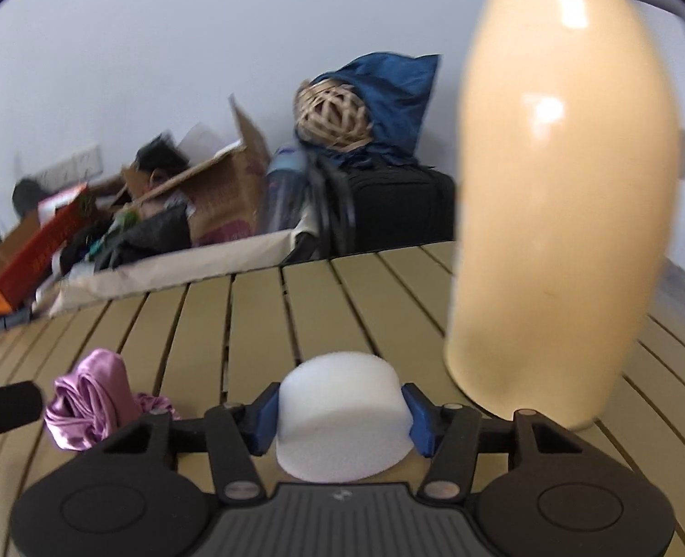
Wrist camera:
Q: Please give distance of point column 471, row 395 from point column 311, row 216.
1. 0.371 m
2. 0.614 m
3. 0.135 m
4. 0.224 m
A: 1
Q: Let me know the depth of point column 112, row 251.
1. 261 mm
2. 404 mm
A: 2
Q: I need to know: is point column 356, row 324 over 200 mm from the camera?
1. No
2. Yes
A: 2
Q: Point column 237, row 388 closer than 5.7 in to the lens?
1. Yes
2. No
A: 2
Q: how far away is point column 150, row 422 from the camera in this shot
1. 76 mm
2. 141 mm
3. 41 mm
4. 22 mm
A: 1
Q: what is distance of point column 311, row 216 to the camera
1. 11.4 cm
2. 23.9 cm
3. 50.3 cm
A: 3
